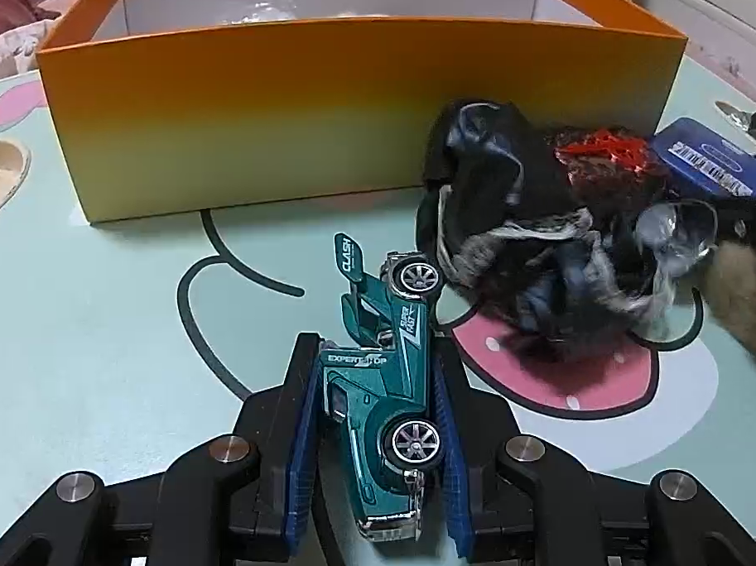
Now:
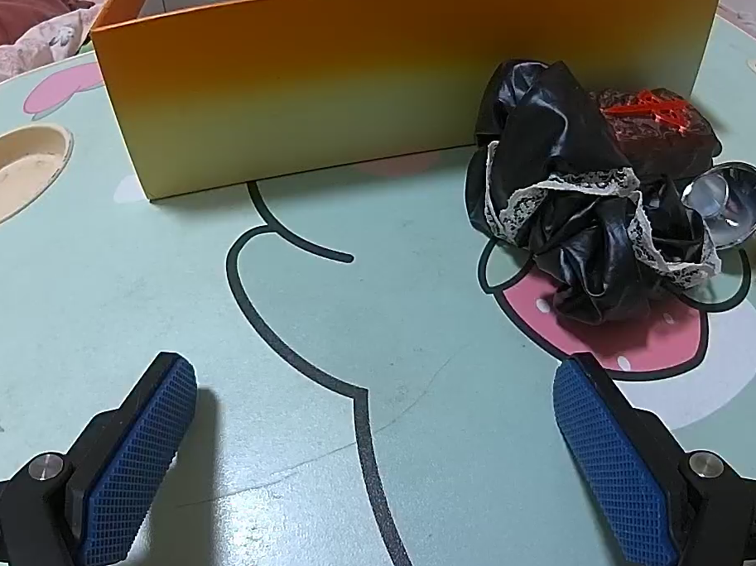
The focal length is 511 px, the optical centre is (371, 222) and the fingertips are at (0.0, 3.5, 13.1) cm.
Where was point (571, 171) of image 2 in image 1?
[527, 216]
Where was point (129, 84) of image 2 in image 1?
[75, 109]
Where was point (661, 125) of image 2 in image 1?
[616, 165]
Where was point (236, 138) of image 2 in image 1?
[185, 167]
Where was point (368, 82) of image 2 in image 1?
[322, 119]
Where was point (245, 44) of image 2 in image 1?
[199, 78]
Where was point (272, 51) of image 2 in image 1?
[226, 86]
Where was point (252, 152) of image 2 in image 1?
[201, 182]
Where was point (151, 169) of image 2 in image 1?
[95, 194]
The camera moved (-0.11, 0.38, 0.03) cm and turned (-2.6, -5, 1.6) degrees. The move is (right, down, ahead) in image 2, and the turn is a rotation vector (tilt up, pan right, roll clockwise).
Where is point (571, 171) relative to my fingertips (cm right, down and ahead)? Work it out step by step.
Match in image 1: (527, 216)
Lens distortion: too large to triangulate
Estimated depth ≈ 12.3 cm
Right of the camera ≈ 5.1 cm
Down from the camera ≈ -1.3 cm
Offset = (right, down, depth) − fingertips = (5.1, -1.3, 12.3) − (0.0, 3.5, 13.1) = (5.1, -4.8, -0.8) cm
Would the fingertips close on that exact spot? no
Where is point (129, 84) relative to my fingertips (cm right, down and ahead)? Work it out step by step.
Match in image 1: (75, 109)
Lens distortion: too large to triangulate
Estimated depth ≈ 13.7 cm
Right of the camera ≈ -7.3 cm
Down from the camera ≈ -4.1 cm
Offset = (right, down, depth) − fingertips = (-7.3, -4.1, 13.7) − (0.0, 3.5, 13.1) = (-7.3, -7.6, 0.6) cm
Would the fingertips close on that exact spot? no
